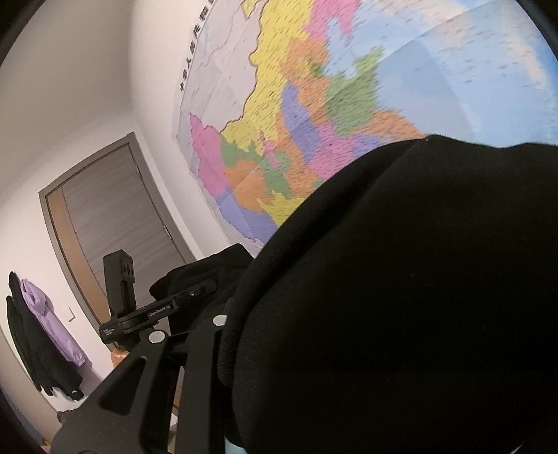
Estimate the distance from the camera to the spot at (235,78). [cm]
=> 29.5
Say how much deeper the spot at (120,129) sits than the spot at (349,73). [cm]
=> 97.5
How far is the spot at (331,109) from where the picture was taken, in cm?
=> 20.5
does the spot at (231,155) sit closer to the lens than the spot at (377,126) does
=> No.
